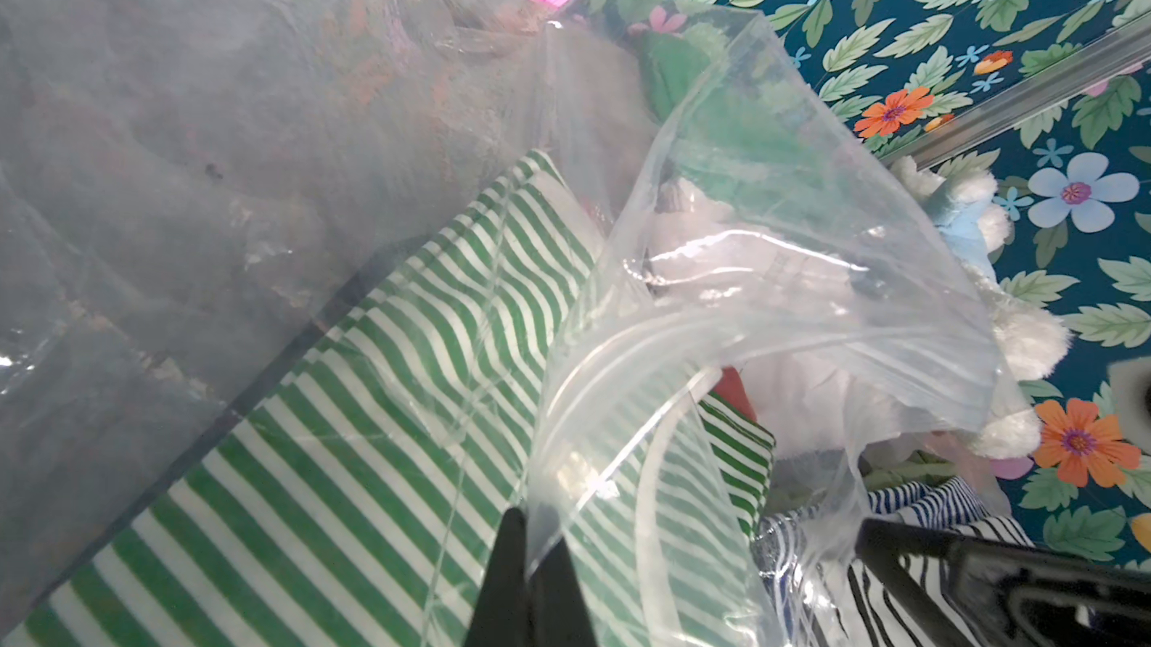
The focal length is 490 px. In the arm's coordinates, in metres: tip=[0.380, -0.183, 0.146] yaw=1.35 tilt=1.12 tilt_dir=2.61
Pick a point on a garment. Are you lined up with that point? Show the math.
Garment: pixel (301, 564)
Spot straight below the gripper: (407, 547)
Offset right in the image: about -0.029 m
Offset up in the image: about -0.004 m
Image right, in the arm's axes = (cos(yaw), sin(yaw)) = (cos(1.35), sin(1.35)) = (0.219, 0.976)
Image up, in the arm's axes = (-sin(yaw), cos(yaw)) = (-0.976, 0.219)
Move = offset right * image right + offset up * image up = -0.029 * (0.219, 0.976) + (-0.004) * (-0.976, 0.219) = (-0.002, -0.029) m
Goal = tip + move = (0.380, -0.183) + (-0.002, -0.029) = (0.378, -0.212) m
Length of the move = sqrt((-0.002)^2 + (-0.029)^2) = 0.029 m
Lined up (within 0.02 m)? 0.029 >= 0.02, so no
